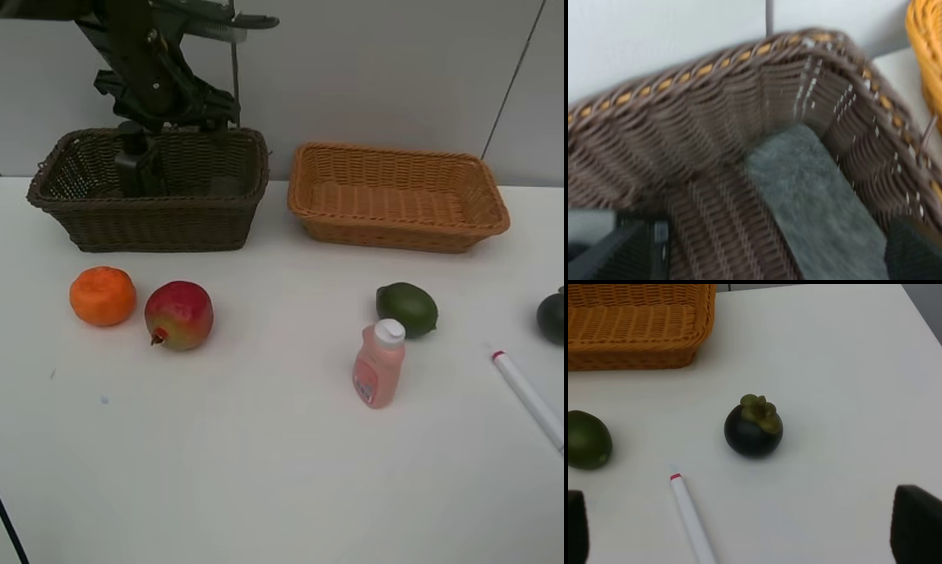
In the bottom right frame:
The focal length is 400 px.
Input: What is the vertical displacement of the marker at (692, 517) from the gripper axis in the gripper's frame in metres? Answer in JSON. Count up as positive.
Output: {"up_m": -0.17}
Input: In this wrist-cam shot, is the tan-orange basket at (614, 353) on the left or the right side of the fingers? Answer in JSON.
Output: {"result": "left"}
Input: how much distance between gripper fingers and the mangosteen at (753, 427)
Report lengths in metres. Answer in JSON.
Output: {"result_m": 0.28}
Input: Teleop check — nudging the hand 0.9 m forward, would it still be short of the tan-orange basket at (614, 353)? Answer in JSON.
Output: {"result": false}
